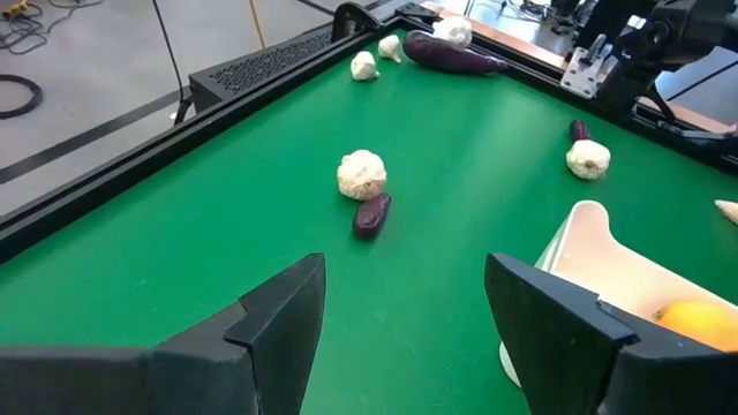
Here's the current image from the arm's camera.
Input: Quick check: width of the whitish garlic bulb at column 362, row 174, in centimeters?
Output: I'd say 4.4 centimeters.
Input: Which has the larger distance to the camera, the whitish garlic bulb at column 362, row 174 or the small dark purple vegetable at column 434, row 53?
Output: The small dark purple vegetable, by depth.
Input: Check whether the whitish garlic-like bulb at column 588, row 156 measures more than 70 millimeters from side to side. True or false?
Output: false
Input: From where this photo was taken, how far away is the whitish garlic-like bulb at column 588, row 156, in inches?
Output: Somewhere near 16.8 inches.
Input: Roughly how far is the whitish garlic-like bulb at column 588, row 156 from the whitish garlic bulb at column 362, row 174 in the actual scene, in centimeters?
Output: Roughly 27.5 centimeters in a straight line.
